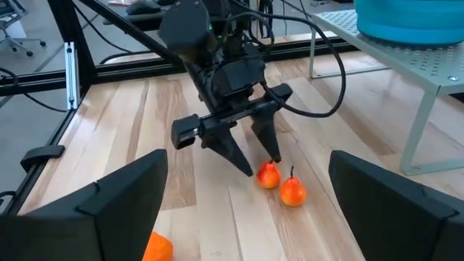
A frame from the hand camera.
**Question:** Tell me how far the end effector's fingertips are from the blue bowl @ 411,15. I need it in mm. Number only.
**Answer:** 334

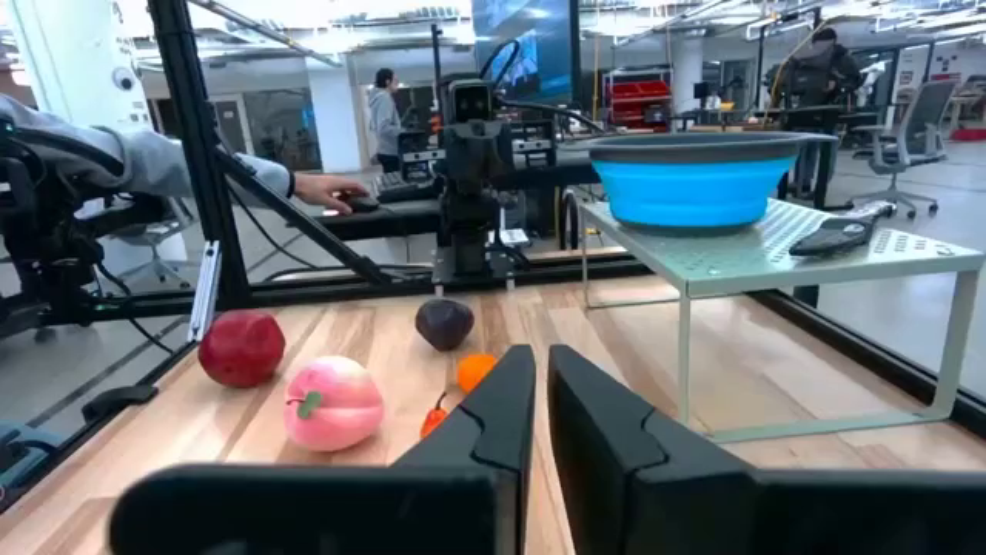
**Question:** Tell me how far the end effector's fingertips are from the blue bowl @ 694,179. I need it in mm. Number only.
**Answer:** 340

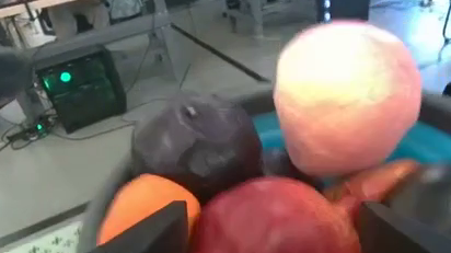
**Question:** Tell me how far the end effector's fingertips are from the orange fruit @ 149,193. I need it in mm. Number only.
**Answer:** 56

